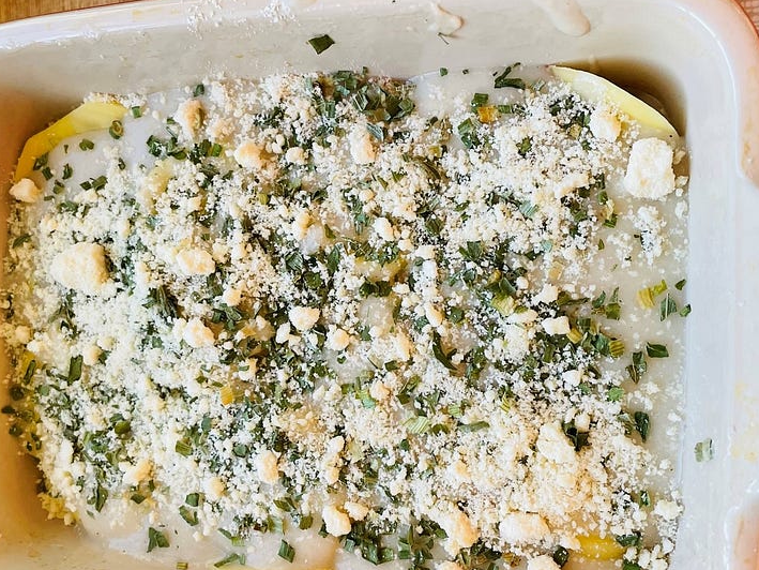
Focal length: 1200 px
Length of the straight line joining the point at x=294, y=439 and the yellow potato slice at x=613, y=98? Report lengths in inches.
5 in
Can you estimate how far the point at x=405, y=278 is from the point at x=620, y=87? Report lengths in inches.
3 in
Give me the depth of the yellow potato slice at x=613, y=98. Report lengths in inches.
11 in
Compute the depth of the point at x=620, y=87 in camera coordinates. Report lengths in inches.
12 in
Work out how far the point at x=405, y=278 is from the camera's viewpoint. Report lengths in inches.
12 in
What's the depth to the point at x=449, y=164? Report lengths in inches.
12 in
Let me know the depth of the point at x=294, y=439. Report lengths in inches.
12 in
